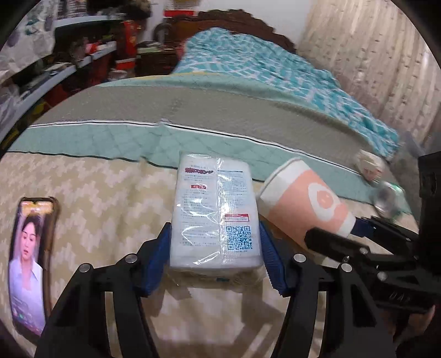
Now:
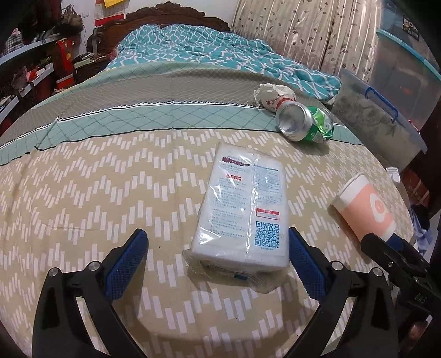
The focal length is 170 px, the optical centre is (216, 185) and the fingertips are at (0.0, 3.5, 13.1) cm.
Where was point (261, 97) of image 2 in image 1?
[361, 164]
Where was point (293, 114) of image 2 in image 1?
[390, 196]
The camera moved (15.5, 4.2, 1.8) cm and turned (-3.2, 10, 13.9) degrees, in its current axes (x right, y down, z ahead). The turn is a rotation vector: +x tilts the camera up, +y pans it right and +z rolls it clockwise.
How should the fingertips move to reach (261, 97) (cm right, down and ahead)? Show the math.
Match in image 1: (361, 164)
Lens distortion: too large to triangulate
Estimated depth ≈ 28.6 cm
Right of the camera ≈ 8.5 cm
Down from the camera ≈ -16.7 cm
From the fingertips = (right, down, depth) − fingertips = (8.5, -16.7, 28.6) − (0.0, 3.5, 13.1) = (8.5, -20.2, 15.5) cm
Would the fingertips close on that exact spot? no
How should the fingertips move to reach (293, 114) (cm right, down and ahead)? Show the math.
Match in image 1: (390, 196)
Lens distortion: too large to triangulate
Estimated depth ≈ 21.5 cm
Right of the camera ≈ 11.2 cm
Down from the camera ≈ -10.4 cm
From the fingertips = (right, down, depth) − fingertips = (11.2, -10.4, 21.5) − (0.0, 3.5, 13.1) = (11.2, -13.9, 8.4) cm
Would the fingertips close on that exact spot? no
